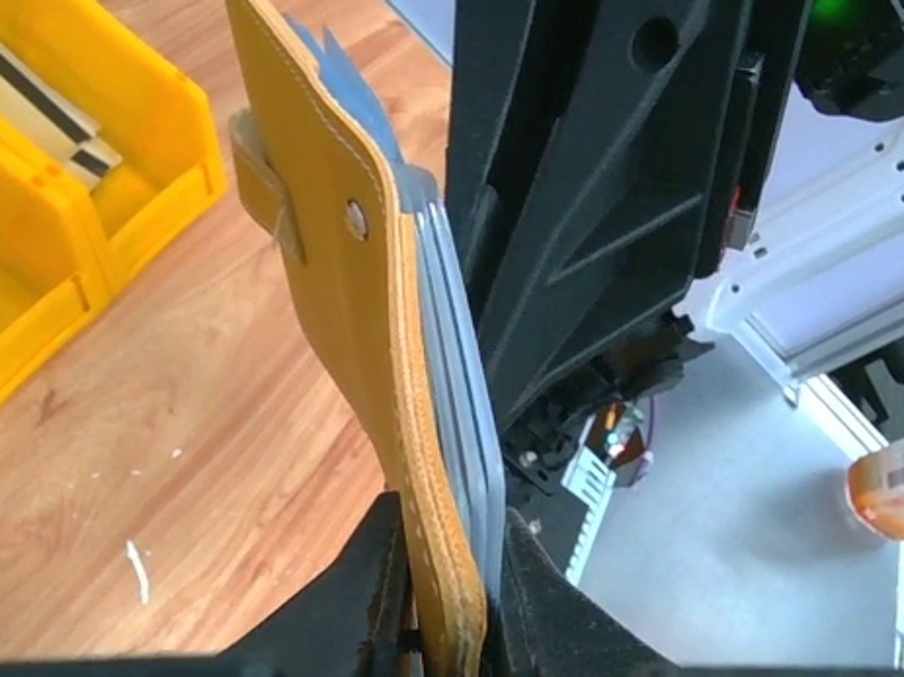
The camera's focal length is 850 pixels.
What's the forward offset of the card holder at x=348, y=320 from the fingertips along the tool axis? Approximately 1.9 centimeters
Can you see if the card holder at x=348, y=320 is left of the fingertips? Yes
